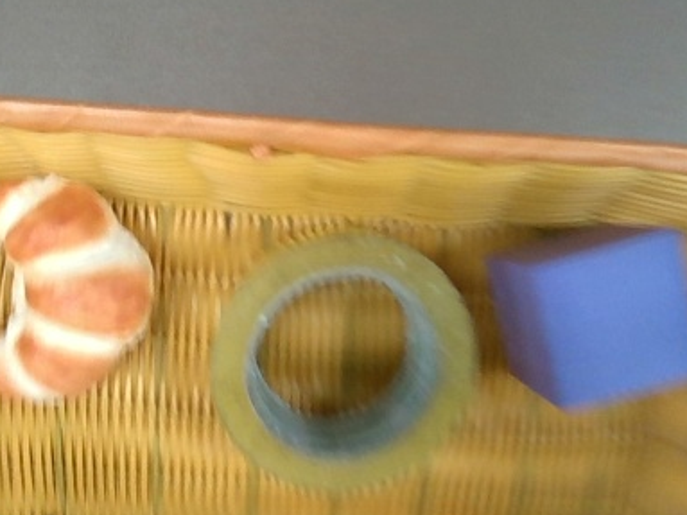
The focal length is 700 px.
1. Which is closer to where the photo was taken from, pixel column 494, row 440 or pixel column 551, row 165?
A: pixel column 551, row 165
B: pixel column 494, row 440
A
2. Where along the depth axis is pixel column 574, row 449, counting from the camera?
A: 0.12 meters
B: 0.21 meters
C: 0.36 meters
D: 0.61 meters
C
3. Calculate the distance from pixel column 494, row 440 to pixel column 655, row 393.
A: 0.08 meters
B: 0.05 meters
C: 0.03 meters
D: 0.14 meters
A
